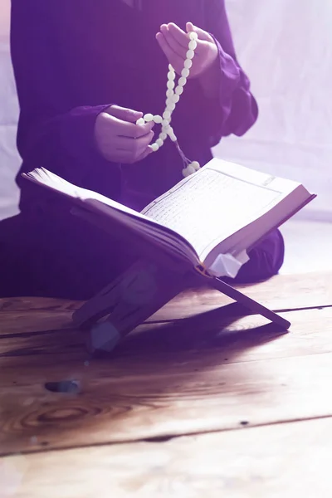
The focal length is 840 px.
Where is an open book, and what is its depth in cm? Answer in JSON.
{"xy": [200, 213], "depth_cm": 96.3}
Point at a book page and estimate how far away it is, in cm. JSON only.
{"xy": [217, 202], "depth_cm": 97.2}
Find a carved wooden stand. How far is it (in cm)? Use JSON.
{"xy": [144, 290], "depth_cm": 93.6}
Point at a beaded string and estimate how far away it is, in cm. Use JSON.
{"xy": [171, 108], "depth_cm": 109.7}
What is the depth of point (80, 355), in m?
0.94
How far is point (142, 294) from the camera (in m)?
0.94
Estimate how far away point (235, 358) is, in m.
0.93
